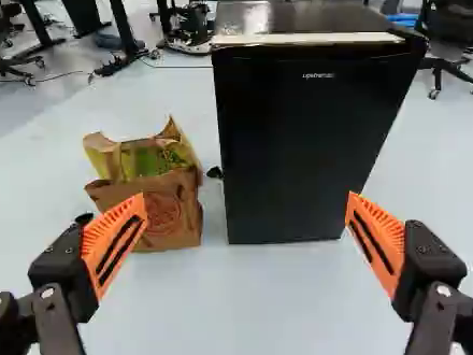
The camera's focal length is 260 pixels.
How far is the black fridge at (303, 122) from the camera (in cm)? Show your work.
True size ≈ 45.1 cm
Edges: (217, 122), (392, 122)
Size in pixels = 392 − 217 = 175 px
Depth = focal length × true size ÷ size in pixels = 260 × 45.1 ÷ 175 = 67.0 cm
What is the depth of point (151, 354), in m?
0.77
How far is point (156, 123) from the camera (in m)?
1.68
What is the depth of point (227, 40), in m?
0.57
